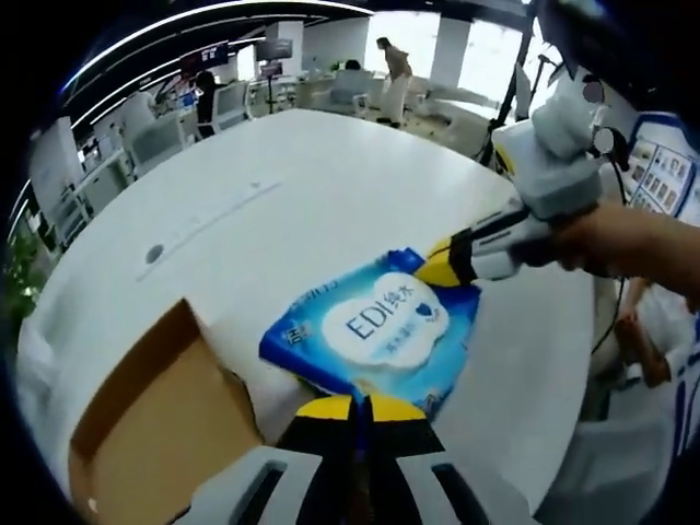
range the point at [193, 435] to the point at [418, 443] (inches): 7.8
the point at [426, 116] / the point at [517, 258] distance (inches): 167.9
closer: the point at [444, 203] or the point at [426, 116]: point at [444, 203]
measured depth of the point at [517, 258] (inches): 5.3
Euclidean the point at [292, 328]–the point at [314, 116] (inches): 33.0
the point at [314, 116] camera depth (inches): 25.8
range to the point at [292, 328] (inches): 5.0
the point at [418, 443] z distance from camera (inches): 2.5
